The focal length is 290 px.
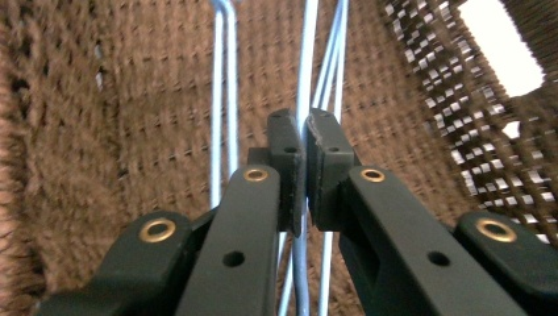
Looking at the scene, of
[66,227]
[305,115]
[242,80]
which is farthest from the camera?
[242,80]

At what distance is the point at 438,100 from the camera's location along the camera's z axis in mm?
236

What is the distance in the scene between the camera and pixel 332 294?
0.186 m

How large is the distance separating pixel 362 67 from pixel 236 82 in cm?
11.1

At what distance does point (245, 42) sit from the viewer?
0.229 m

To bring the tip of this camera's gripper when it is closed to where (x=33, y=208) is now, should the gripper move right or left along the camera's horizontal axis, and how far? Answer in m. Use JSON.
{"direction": "left", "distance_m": 0.071}

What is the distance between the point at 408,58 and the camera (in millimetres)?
255

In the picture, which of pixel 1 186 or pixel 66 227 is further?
pixel 66 227

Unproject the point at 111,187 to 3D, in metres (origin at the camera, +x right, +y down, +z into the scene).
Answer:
(-0.095, 0.017, 0.161)

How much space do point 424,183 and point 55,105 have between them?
0.236m

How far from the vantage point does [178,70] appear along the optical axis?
0.210m

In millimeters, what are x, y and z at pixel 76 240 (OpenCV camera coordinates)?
(-70, 29, 98)

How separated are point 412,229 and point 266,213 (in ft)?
0.103

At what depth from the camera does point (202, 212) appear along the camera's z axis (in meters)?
0.185

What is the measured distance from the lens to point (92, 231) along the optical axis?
4.54 inches

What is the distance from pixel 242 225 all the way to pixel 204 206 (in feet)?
0.435

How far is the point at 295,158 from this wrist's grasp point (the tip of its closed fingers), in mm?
20

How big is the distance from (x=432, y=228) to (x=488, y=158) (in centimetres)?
19.1

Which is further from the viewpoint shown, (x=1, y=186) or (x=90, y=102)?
(x=90, y=102)

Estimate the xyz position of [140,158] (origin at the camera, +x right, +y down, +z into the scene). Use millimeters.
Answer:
(-91, 0, 186)

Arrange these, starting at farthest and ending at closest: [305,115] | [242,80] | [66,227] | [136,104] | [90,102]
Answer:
[242,80]
[136,104]
[90,102]
[305,115]
[66,227]

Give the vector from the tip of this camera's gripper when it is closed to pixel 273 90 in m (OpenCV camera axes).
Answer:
(-0.009, -0.048, 0.114)

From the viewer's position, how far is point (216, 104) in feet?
0.679

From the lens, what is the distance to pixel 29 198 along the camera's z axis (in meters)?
0.076

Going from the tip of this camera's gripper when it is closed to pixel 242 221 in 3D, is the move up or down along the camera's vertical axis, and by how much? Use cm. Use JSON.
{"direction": "down", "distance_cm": 1.9}

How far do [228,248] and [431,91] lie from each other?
0.800ft

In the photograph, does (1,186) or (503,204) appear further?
(503,204)
